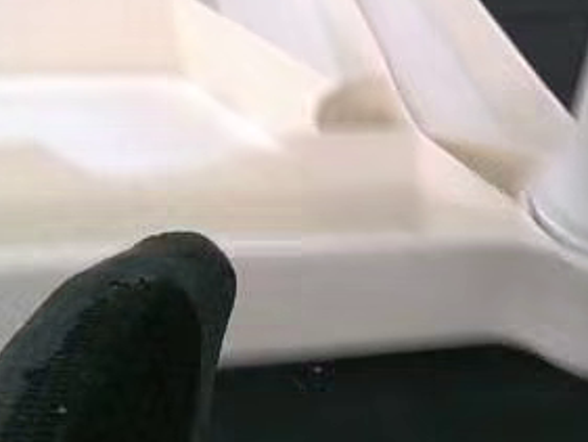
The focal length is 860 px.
Q1. Find the distance between pixel (197,101) and the camera. Reply in plain English.
A1. Pixel (197,101) appears at a camera distance of 0.266 metres.

Q2. Pick the nearer of pixel (455,147) and pixel (99,388). Reply in plain English.
A2. Weighing pixel (455,147) against pixel (99,388) for camera distance, the nearer is pixel (99,388).

Q3. In this picture, how far from the camera is pixel (423,160)? Reply in plain English.
A3. Along the camera's viewing axis, pixel (423,160) is 0.197 metres out.

Q4. Depth difference? pixel (425,218) vs. pixel (59,336). Reply in plain English.
A4. Pixel (425,218) is more remote from the camera than pixel (59,336) by 0.121 metres.

Q5. Range to pixel (484,332)? Reply in plain English.
A5. The photo places pixel (484,332) at a depth of 0.189 metres.

